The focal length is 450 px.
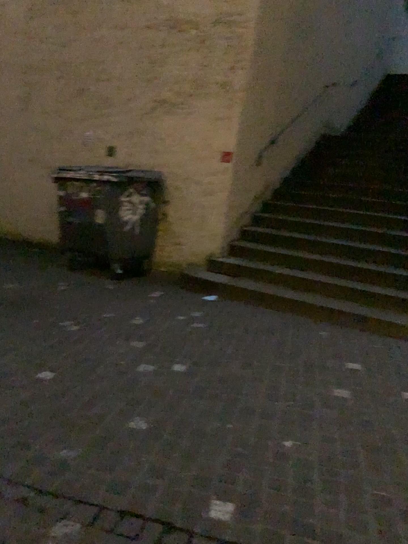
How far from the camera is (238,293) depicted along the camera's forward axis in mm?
4840

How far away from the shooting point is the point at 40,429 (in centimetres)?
239

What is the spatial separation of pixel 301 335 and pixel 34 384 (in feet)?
7.30

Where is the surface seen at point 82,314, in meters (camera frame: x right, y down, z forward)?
(-1.09, 0.44, 4.10)

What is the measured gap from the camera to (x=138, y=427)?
2465 millimetres

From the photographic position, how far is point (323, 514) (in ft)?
6.33

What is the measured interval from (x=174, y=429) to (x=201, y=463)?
31 centimetres

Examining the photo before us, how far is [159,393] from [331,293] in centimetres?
249

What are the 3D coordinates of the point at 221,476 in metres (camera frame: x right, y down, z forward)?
(0.08, 0.99, 2.12)

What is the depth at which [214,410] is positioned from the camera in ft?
8.80

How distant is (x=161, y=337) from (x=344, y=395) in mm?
1502

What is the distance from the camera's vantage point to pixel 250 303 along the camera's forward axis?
468 centimetres

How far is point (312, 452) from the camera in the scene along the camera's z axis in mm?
2336

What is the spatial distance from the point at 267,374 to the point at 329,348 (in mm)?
765

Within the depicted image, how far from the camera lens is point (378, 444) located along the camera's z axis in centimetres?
244

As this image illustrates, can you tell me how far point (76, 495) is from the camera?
6.44ft

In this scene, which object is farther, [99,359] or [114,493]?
[99,359]

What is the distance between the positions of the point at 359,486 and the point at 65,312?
2884 millimetres

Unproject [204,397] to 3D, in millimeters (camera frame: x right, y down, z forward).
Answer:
(5, 819, 2822)
